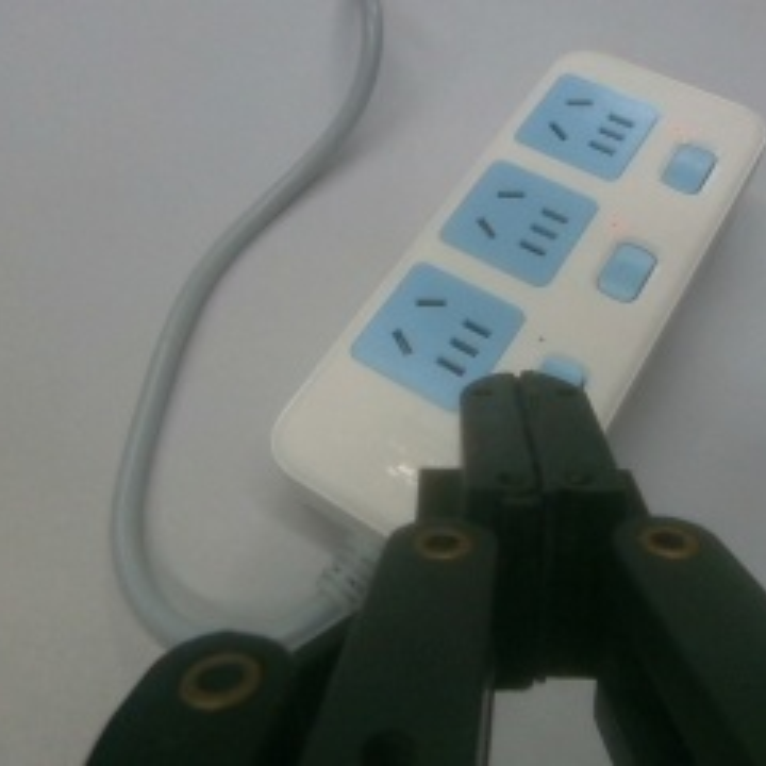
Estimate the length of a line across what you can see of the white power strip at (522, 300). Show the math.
True size ≈ 7.0 cm
Opposite edges: (428, 227), (630, 384)
Size in pixels = sqrt((630 - 428)^2 + (384 - 227)^2) = 256 px
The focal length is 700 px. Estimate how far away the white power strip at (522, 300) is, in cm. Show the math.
Distance = focal length * true size / size in pixels = 700 * 7.0 / 256 = 19.1 cm
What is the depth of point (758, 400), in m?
0.199
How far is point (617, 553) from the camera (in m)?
0.071
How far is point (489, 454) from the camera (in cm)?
9.2
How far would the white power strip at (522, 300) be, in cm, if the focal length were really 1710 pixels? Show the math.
Distance = focal length * true size / size in pixels = 1710 * 7.0 / 256 = 46.8 cm
